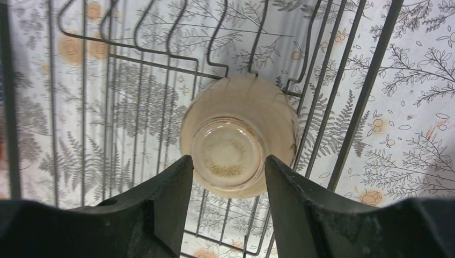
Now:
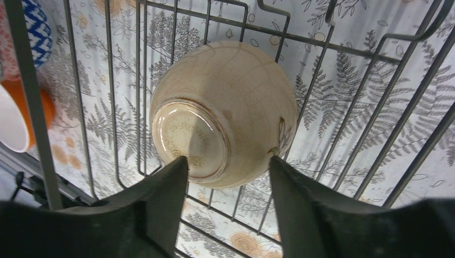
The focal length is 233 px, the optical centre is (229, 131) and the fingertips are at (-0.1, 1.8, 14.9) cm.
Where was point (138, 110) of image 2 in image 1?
[99, 146]
